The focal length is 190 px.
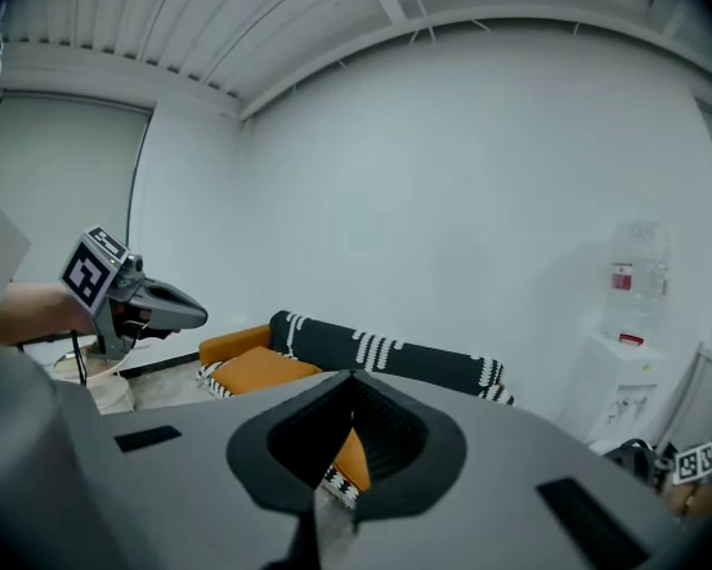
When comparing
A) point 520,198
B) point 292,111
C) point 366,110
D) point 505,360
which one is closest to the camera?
point 520,198

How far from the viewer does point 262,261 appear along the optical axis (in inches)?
62.67

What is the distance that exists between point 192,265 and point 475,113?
2.39 m

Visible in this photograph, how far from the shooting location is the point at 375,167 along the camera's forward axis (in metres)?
1.03

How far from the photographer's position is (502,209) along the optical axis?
28.80 inches

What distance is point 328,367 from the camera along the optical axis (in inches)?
45.49

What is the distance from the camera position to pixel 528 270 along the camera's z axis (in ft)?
2.30

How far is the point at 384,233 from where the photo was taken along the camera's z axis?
103.8 cm

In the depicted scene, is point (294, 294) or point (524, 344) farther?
point (294, 294)

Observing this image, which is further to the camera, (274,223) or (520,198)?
(274,223)

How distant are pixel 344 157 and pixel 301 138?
531 mm

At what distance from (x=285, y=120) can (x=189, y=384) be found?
8.116ft

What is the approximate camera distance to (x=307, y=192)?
129.4cm

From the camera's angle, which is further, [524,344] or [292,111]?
[292,111]

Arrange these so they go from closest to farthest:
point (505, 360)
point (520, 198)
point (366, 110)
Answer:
point (520, 198)
point (505, 360)
point (366, 110)

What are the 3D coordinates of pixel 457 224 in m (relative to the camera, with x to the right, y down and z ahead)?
(0.486, -0.284, 0.844)

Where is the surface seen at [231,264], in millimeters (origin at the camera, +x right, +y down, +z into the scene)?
(-1320, -207, 1838)

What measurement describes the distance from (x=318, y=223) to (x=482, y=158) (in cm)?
102.7

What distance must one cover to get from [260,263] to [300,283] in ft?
1.72

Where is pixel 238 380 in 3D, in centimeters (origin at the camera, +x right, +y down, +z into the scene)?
(-56.8, 47.3, 82.0)

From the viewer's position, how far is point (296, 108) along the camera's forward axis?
131.8 centimetres

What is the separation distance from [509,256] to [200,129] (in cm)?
269.7

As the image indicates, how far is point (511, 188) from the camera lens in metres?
0.70
